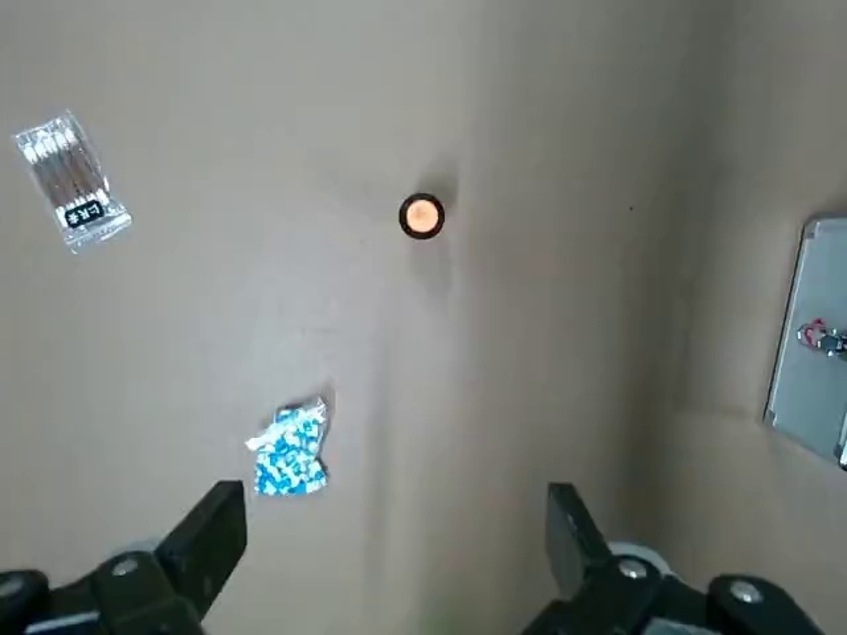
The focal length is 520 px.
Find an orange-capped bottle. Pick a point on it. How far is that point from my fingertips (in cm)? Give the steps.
Where the fingertips would meet: pixel (398, 491), depth ≈ 15.6 cm
Orange-capped bottle: pixel (421, 216), depth ≈ 47.9 cm
Forward = object depth − fingertip depth = 47.9 − 15.6 = 32.3 cm
Right of the fingertips ≈ 0.4 cm
Down from the fingertips ≈ -15.2 cm
Total distance = √(forward² + right² + down²) = √(32.3² + 0.4² + (-15.2)²) = 35.7 cm
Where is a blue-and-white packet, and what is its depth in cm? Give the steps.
Position in the image: (289, 451)
Edges: (289, 404), (289, 495)
Size in the image = 495 − 404 = 91 px
Actual size ≈ 11.1 cm
Depth = focal length × actual size ÷ size in the image = 520 × 11.1 ÷ 91 = 63.4 cm
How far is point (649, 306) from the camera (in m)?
0.591
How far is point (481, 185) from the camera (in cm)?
56.0
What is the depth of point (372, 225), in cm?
56.4
